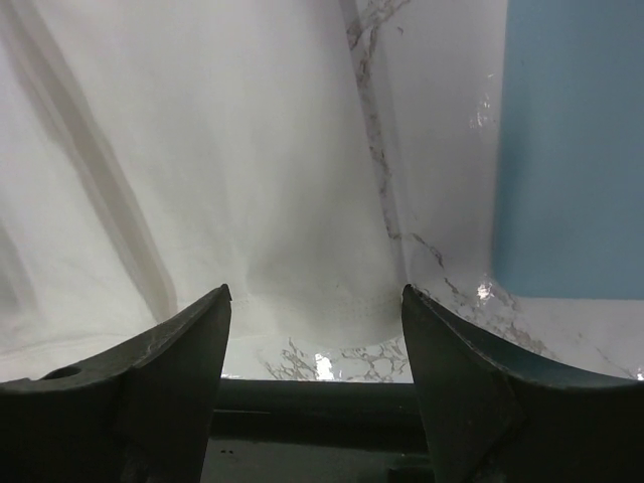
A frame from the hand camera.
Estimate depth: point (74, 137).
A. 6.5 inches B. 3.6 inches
A.
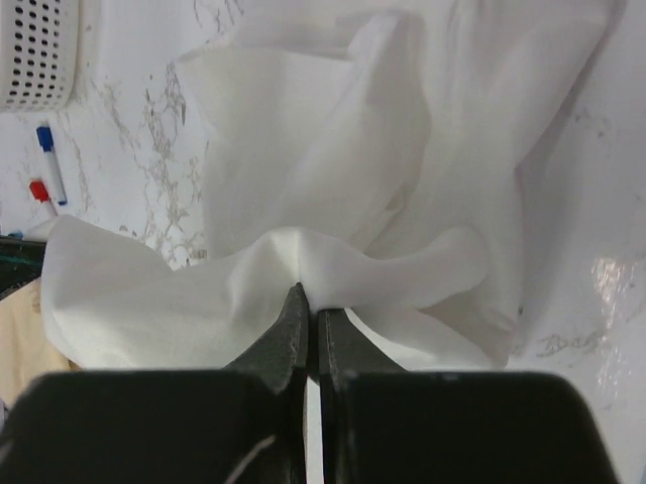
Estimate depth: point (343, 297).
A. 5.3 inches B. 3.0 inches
A.
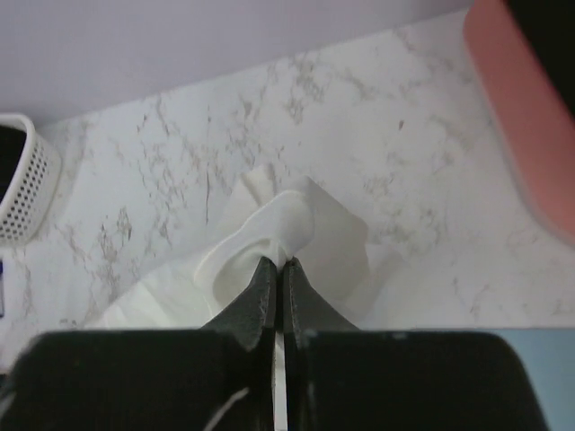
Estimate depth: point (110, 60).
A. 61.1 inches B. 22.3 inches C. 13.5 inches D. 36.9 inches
B.
